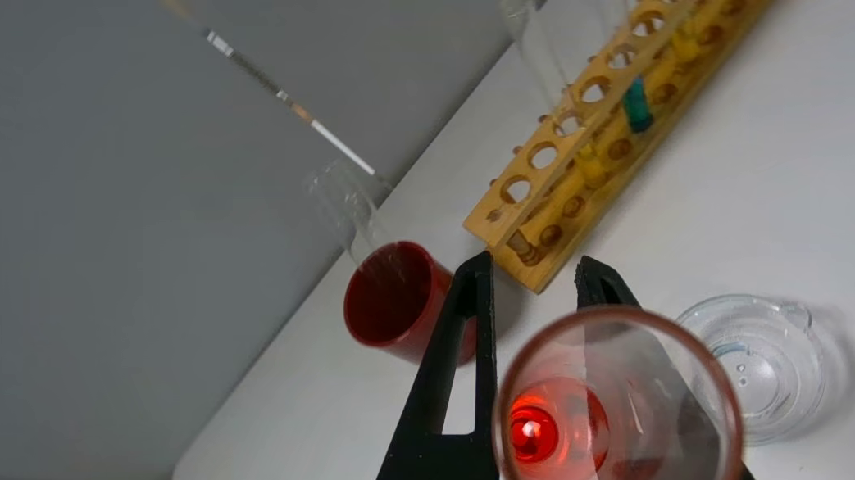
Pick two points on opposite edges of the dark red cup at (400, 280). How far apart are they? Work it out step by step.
True size ~ 8.2 cm
Edges: (375, 347), (415, 243)
Size in pixels = sqrt((415 - 375)**2 + (347 - 243)**2) = 111 px
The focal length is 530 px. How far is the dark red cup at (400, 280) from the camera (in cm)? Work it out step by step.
Distance = focal length * true size / size in pixels = 530 * 8.2 / 111 = 39.2 cm
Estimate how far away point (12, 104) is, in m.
0.337
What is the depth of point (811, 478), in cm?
30.0
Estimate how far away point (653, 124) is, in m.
0.421
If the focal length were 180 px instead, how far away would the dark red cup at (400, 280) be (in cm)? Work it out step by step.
Distance = focal length * true size / size in pixels = 180 * 8.2 / 111 = 13.3 cm
